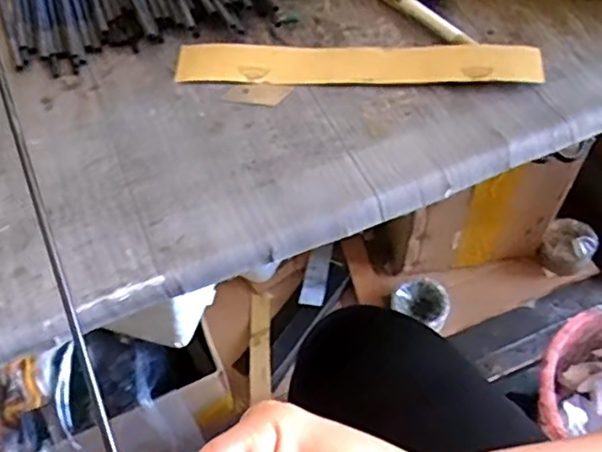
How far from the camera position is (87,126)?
1.264 ft

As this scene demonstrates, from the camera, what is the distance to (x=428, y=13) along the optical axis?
0.407m

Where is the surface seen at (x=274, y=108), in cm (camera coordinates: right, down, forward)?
(-1.6, -7.3, 38.2)

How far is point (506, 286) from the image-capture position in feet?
3.532

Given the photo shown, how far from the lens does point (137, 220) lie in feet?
1.127

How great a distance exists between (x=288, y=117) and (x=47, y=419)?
60.8 cm

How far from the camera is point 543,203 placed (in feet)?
3.173

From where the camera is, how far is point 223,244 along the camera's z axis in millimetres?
330

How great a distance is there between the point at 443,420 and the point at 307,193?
277 millimetres

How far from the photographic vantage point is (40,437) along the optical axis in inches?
31.01

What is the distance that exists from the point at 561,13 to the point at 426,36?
3.76 inches

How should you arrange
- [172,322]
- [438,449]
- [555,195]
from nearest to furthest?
1. [438,449]
2. [172,322]
3. [555,195]

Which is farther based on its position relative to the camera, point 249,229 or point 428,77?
point 428,77

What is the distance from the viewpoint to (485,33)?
41.0cm

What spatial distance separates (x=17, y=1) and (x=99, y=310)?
10.62 inches

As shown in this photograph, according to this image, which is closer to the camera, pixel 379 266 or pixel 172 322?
pixel 172 322

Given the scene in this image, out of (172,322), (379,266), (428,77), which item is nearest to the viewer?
(428,77)

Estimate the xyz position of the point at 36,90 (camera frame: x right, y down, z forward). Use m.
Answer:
(-0.173, -0.088, 0.405)

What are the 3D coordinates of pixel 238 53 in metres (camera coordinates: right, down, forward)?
(-0.041, -0.113, 0.406)

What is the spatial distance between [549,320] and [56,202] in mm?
1057

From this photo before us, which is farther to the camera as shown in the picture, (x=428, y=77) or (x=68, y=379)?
(x=68, y=379)

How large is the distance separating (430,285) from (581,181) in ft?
1.061

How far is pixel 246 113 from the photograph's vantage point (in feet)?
1.251
